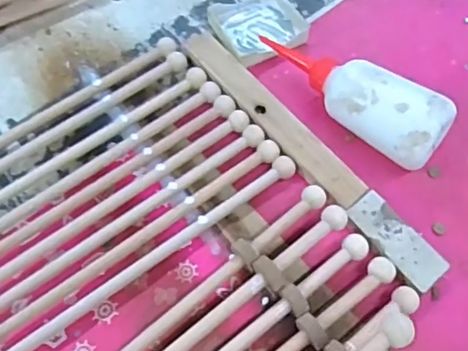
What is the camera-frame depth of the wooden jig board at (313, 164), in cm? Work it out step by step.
Edge pixels: (191, 34), (437, 280)
True size across the line of sight ~ 29.0 cm
Size in pixels = sqrt((437 - 191)**2 + (280 - 34)**2) = 348 px
Focal length ~ 530 px
Depth = focal length * true size / size in pixels = 530 * 29.0 / 348 = 44.2 cm
